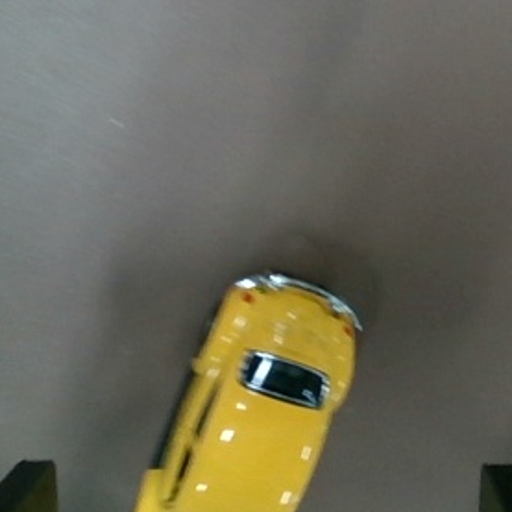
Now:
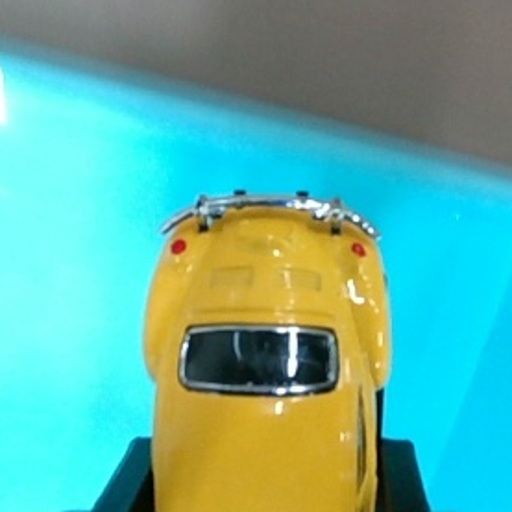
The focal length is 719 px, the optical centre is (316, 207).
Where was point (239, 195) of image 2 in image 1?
moved
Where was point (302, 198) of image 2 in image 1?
moved
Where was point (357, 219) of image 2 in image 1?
moved
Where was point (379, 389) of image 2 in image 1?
moved
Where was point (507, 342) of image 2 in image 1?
out of view
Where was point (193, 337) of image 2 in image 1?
moved
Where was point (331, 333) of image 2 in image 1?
moved
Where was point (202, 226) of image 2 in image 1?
moved
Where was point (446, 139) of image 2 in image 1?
out of view
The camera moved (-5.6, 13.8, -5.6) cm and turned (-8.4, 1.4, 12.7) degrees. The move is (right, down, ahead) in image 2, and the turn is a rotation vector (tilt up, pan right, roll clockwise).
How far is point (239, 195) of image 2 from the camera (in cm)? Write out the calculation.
Match in image 1: it moved, so can't triangulate
Depth ≈ 14.1 cm
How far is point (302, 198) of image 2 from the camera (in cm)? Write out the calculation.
Match in image 1: it moved, so can't triangulate
Depth ≈ 14.0 cm
